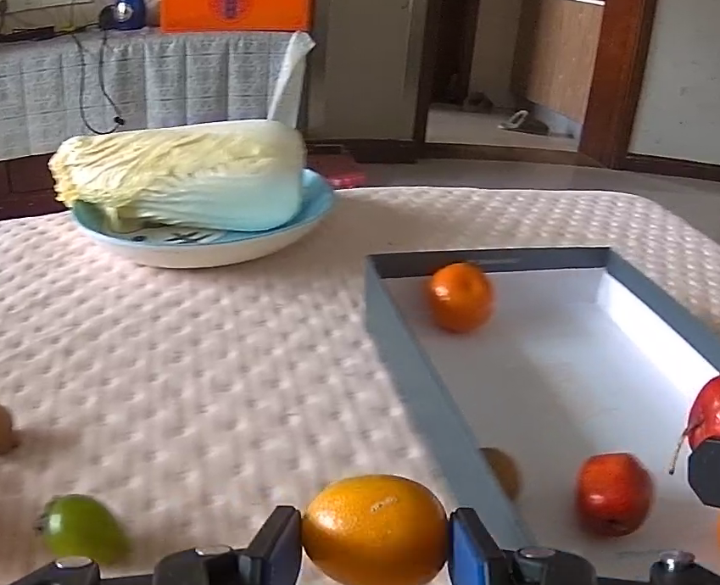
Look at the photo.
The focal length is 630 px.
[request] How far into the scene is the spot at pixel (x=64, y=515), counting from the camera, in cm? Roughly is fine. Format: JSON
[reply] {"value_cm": 20}
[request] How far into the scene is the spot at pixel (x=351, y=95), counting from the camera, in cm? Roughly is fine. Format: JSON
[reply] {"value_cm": 217}
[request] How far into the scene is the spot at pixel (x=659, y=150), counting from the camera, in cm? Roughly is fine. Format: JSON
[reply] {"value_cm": 267}
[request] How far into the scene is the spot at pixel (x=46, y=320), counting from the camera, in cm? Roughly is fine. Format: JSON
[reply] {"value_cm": 36}
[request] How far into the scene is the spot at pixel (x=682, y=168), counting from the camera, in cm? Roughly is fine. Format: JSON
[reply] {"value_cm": 274}
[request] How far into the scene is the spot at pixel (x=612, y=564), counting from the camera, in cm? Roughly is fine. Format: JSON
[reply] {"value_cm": 22}
